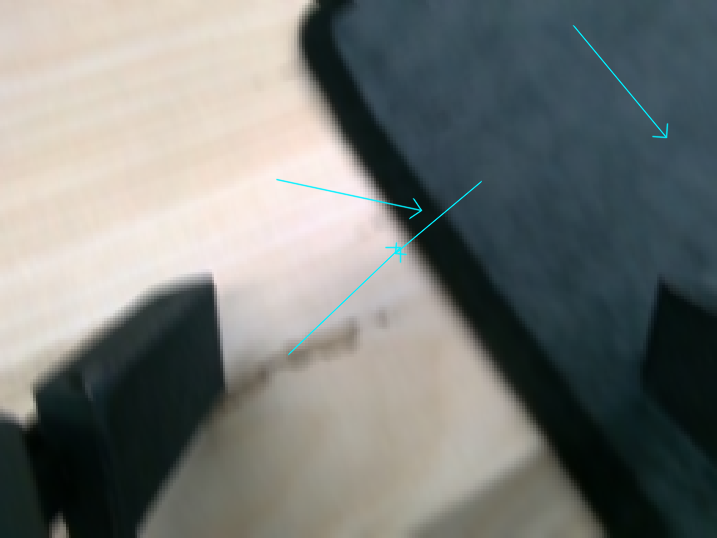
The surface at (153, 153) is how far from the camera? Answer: It's roughly 13.2 cm from the lens.
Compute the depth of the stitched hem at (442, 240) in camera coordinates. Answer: About 11.8 cm from the camera.
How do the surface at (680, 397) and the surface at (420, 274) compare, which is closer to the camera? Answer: The surface at (680, 397) is closest.
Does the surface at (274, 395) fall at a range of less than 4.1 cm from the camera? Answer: Nope
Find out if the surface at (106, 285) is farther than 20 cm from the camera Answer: Nope
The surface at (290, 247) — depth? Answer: The camera is 11.8 cm from the surface at (290, 247).
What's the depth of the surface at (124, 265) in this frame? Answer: Looks like 11.7 cm.
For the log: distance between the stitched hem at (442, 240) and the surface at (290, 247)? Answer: ~3.7 cm
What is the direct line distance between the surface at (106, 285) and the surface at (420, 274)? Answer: It's about 7.2 cm.
